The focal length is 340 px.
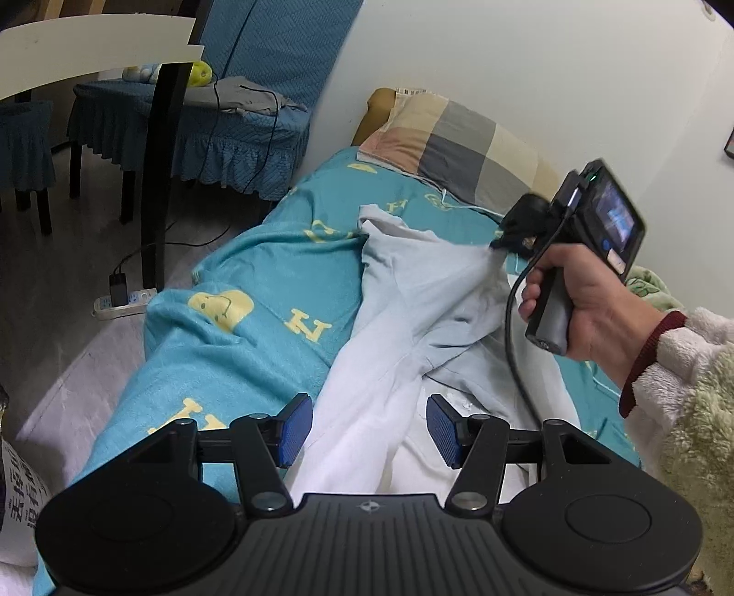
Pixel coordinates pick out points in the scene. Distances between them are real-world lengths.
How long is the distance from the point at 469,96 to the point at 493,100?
8.8 cm

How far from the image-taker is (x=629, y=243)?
260mm

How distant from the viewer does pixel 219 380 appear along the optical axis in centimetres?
24.5

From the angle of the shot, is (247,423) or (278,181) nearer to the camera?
(247,423)

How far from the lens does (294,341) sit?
0.930ft

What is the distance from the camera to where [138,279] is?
73.3cm

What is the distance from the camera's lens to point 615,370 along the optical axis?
8.81 inches

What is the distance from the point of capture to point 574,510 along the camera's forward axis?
5.2 centimetres

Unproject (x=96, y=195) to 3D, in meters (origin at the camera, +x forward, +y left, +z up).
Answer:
(0.864, 0.974, 0.445)

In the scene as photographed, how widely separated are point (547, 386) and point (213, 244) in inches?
37.07

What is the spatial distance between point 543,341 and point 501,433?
196 millimetres

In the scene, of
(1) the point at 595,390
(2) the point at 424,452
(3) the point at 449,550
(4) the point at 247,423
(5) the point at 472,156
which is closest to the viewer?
(3) the point at 449,550

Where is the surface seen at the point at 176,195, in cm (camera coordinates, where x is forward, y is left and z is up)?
(99.5, 67.0, 43.2)

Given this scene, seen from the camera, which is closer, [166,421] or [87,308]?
[166,421]

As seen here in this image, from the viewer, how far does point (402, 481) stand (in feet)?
0.739

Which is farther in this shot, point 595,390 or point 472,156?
point 472,156

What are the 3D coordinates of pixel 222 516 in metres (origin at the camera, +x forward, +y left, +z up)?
(0.052, 0.027, -0.037)

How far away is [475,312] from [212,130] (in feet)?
2.540

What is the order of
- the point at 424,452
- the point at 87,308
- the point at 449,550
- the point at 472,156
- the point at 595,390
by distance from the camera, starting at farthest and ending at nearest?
the point at 472,156
the point at 87,308
the point at 595,390
the point at 424,452
the point at 449,550

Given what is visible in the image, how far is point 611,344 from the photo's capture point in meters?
0.223

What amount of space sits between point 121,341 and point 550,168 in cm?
130.2

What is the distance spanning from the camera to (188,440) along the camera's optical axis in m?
0.079

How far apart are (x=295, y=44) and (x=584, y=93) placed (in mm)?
1023
